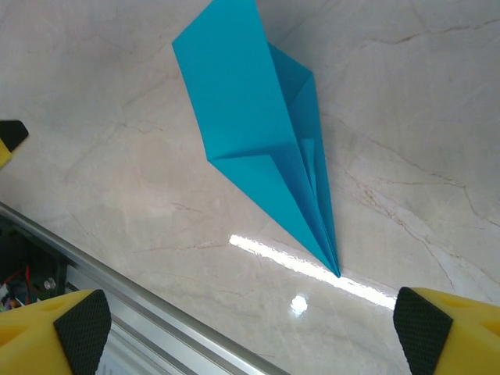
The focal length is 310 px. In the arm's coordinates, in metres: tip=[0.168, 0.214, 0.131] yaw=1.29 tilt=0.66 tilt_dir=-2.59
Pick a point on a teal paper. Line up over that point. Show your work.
Teal paper: at (254, 99)
Spot straight below the gripper: (344, 235)
Gap right in the picture ≈ -0.050 m
Gap up in the picture ≈ 0.089 m
Picture right, in the arm's axes = (cos(yaw), sin(yaw)) = (cos(1.29), sin(1.29)) = (0.277, 0.961)
Picture up, in the arm's axes = (-sin(yaw), cos(yaw)) = (-0.961, 0.277)
Move = gap right · picture right + gap up · picture up = -0.050 · (0.277, 0.961) + 0.089 · (-0.961, 0.277) = (-0.099, -0.023) m
Goal = tip + move = (0.168, 0.214) + (-0.099, -0.023) = (0.069, 0.191) m
Length of the move = √((-0.099)² + (-0.023)²) = 0.102 m
Lined up to begin with (within 0.02 m)? 0.102 ≥ 0.02, so no
